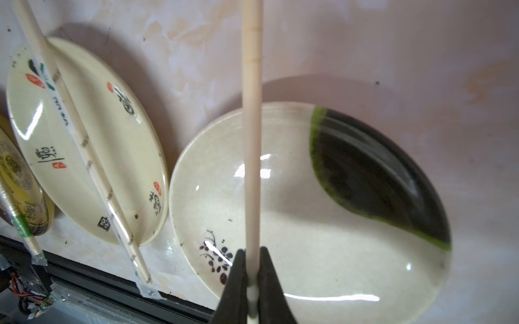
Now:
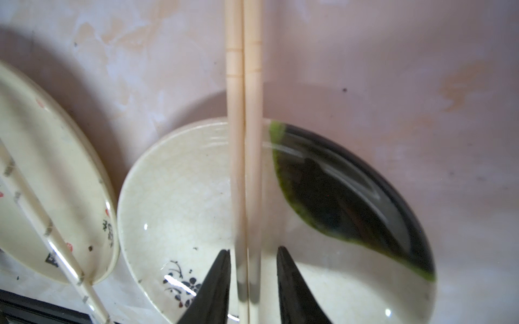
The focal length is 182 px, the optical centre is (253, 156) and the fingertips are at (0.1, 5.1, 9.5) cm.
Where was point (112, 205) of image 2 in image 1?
[166, 175]
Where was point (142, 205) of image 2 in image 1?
[190, 178]
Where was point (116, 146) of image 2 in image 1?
[169, 127]
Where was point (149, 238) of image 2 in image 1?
[192, 207]
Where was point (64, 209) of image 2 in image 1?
[119, 181]
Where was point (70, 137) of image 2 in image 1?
[136, 116]
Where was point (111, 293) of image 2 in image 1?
[147, 259]
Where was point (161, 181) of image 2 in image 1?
[208, 158]
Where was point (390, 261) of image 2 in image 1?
[409, 235]
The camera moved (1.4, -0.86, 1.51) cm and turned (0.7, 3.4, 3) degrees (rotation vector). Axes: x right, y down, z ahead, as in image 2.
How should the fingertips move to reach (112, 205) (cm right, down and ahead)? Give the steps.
Match in image 1: (166, 175)
Lens distortion: small
With the camera's turn undone = (166, 175) rotated by (-0.7, -3.4, -3) degrees = (153, 183)
Disparity in x = 153 − 112 = 41 px
Pixels from centre = 153 − 253 = -100 px
Depth = (focal length × move right − pixels from centre × move ahead) / disparity = (182 × 1.4 − (-100) × 1.51) / 41 = (254.8 − (-151)) / 41 = 405.8 / 41 = 9.9 cm
Right of the camera ≈ -7.7 cm
Down from the camera ≈ 2.5 cm
Offset = (right, down, depth) − fingertips = (-7.7, 2.5, 9.9) − (0.1, 5.1, 9.5) = (-7.8, -2.6, 0.4) cm
Is that point where the fingertips would close? no
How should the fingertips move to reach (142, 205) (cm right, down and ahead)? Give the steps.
Match in image 1: (190, 178)
Lens distortion: small
With the camera's turn undone = (190, 178) rotated by (-0.7, -3.4, -3) degrees = (179, 184)
Disparity in x = 179 − 142 = 37 px
Pixels from centre = 179 − 253 = -74 px
Depth = (focal length × move right − pixels from centre × move ahead) / disparity = (182 × 1.4 − (-74) × 1.51) / 37 = (254.8 − (-111.74)) / 37 = 366.54 / 37 = 9.9 cm
Right of the camera ≈ -6.0 cm
Down from the camera ≈ 2.5 cm
Offset = (right, down, depth) − fingertips = (-6.0, 2.5, 9.9) − (0.1, 5.1, 9.5) = (-6.1, -2.6, 0.4) cm
Is that point where the fingertips would close? no
